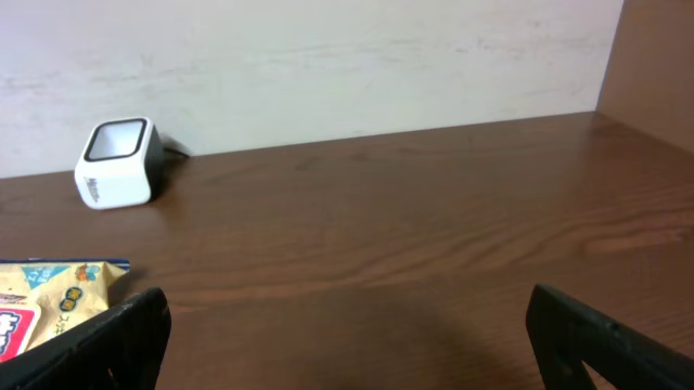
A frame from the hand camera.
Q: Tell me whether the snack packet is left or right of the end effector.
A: Left
